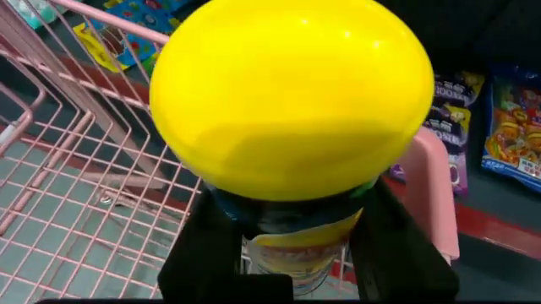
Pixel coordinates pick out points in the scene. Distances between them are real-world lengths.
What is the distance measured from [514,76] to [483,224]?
0.277 metres

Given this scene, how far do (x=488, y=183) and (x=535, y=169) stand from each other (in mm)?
60

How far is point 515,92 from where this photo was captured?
0.446 metres

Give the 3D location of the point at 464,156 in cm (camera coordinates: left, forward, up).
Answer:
(-28.4, 39.8, 0.1)

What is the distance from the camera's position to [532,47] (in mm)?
445

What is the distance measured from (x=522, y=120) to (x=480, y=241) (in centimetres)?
19.8

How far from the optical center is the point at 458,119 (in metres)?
0.430

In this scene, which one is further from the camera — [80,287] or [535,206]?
[80,287]

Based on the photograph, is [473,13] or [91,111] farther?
[473,13]

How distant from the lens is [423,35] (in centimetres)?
48.3

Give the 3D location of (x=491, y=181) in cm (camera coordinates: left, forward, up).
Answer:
(-32.2, 39.5, -3.4)

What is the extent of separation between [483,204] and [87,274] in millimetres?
943

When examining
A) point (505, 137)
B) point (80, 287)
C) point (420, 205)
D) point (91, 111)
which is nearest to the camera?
point (420, 205)

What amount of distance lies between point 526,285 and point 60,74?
0.628m

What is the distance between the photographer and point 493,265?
38.8 cm

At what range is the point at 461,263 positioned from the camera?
0.392 metres

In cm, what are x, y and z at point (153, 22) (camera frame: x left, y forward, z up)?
(19.4, 45.3, 22.5)

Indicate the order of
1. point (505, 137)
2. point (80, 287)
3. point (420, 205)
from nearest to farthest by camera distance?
point (420, 205)
point (505, 137)
point (80, 287)

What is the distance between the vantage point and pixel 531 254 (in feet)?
1.264

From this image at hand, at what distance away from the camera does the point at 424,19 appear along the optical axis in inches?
18.20

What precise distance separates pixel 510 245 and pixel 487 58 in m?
0.315

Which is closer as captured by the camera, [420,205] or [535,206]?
[420,205]

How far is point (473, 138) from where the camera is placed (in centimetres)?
42.5
